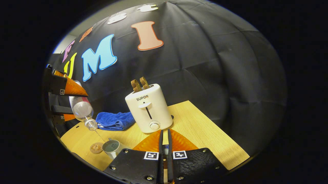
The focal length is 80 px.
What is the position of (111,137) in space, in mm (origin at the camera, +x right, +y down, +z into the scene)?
(-222, 207, 243)

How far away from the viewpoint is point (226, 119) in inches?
14.88

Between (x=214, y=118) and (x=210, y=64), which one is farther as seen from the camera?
(x=214, y=118)

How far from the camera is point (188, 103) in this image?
0.449 m

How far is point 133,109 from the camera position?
0.758ft

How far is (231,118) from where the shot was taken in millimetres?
338

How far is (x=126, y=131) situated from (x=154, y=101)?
216 mm

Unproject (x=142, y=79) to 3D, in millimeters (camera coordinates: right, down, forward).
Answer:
(-85, -66, 309)

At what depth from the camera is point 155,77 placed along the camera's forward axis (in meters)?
0.461

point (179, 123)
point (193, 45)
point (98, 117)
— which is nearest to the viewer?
point (179, 123)

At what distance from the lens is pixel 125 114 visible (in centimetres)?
41.1

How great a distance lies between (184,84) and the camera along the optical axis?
482mm

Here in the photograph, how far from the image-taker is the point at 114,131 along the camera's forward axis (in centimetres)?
29.8

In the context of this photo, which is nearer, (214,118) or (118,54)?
(118,54)

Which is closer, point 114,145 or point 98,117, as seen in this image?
point 114,145

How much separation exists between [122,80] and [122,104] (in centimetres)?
17.0

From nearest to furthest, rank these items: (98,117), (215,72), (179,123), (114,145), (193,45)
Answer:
(114,145)
(179,123)
(215,72)
(193,45)
(98,117)

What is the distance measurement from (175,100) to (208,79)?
0.811ft

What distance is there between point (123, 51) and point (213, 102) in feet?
2.114

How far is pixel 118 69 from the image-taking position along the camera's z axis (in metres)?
0.409

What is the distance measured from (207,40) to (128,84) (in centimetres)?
53.1

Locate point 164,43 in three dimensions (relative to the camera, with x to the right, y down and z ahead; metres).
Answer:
(-0.002, -0.365, 0.424)

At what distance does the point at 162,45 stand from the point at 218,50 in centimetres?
33.2
